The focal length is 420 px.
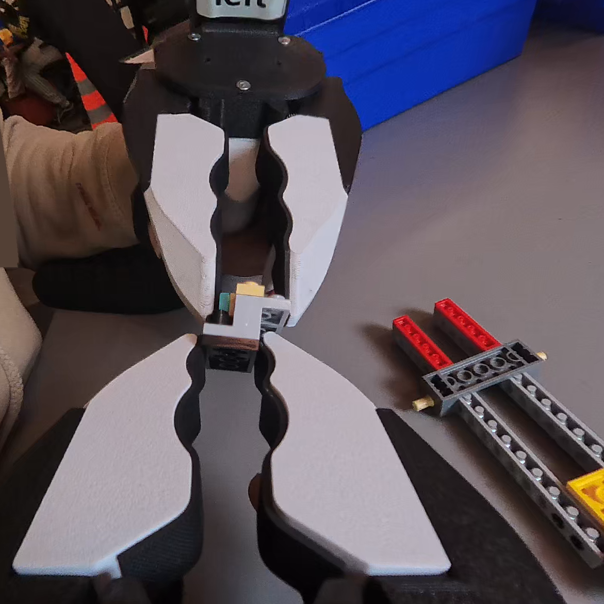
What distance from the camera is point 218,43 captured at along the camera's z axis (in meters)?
0.198

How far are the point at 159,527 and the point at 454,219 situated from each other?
302 millimetres

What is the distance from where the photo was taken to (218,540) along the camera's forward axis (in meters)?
0.165

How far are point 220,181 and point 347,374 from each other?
0.393ft

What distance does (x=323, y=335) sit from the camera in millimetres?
255

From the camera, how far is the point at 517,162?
14.32 inches

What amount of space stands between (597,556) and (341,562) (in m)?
0.128

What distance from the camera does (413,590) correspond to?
0.058 m

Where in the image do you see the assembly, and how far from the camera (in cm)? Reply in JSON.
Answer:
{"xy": [241, 318], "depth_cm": 11.8}

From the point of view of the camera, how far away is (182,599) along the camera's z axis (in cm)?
14.8

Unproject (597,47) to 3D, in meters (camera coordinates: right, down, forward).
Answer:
(0.267, -0.231, 0.493)

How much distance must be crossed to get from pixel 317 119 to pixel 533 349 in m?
0.150

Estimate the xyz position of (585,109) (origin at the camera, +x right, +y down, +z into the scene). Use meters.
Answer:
(0.216, -0.145, 0.404)

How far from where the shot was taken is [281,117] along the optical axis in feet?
0.602

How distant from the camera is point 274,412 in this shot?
9.5cm
